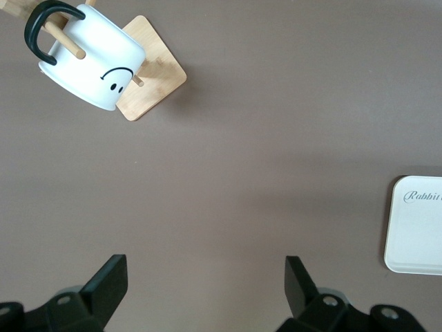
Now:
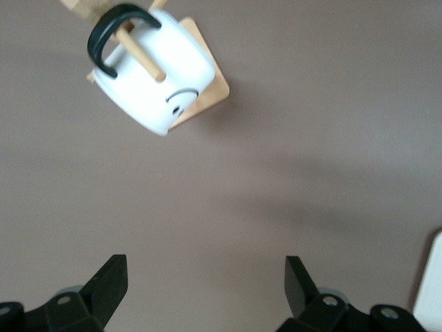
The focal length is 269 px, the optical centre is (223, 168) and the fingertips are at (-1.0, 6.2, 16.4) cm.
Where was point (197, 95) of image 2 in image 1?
[133, 74]
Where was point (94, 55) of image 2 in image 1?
[31, 46]
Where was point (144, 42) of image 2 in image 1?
[75, 31]
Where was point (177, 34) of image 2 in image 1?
[101, 22]
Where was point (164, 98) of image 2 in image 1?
[99, 76]
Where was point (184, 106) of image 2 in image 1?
[123, 84]
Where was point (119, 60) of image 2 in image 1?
[57, 49]
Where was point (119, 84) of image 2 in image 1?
[60, 69]
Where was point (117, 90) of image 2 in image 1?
[60, 75]
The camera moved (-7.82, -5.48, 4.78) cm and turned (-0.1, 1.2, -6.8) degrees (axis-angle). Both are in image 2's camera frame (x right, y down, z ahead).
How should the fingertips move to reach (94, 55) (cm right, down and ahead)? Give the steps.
Match in image 1: (31, 46)
Lens distortion: small
With the camera's turn undone = (31, 46) rotated by (0.1, -1.2, 6.8) degrees = (38, 21)
Shift in x = 38 - 94 = -56 px
Pixels from centre = 38 - 223 = -185 px
Depth = (focal length * move right - pixels from centre * move ahead) / shift = (269 * (-7.82) - (-185) * 4.78) / (-56) = (-2103.58 - (-884.3)) / (-56) = -1219.28 / (-56) = 21.8 cm
Right of the camera: about -10.6 cm
Down from the camera: about -9.3 cm
Offset = (right, down, depth) - fingertips = (-10.6, -9.3, 21.8) - (-1.0, 6.2, 16.4) = (-9.6, -15.5, 5.4) cm
Would closing now pinch that exact spot? no
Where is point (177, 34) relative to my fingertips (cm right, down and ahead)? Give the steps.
Match in image 1: (101, 22)
Lens distortion: small
With the camera's turn undone = (101, 22) rotated by (0.1, -1.2, 6.8) degrees = (112, 6)
Shift in x = 112 - 177 = -65 px
Pixels from centre = 112 - 223 = -111 px
Depth = (focal length * move right - pixels from centre * move ahead) / shift = (269 * (-7.82) - (-111) * 4.78) / (-65) = (-2103.58 - (-530.58)) / (-65) = -1573 / (-65) = 24.2 cm
Right of the camera = (x - centre x) * depth / focal length = (177 - 223) * 24.2 / 269 = -4.1 cm
Down from the camera = (y - centre y) * depth / focal length = (34 - 168) * 24.2 / 269 = -12.1 cm
Offset = (right, down, depth) - fingertips = (-4.1, -12.1, 24.2) - (-1.0, 6.2, 16.4) = (-3.1, -18.3, 7.8) cm
Would closing now pinch that exact spot? no
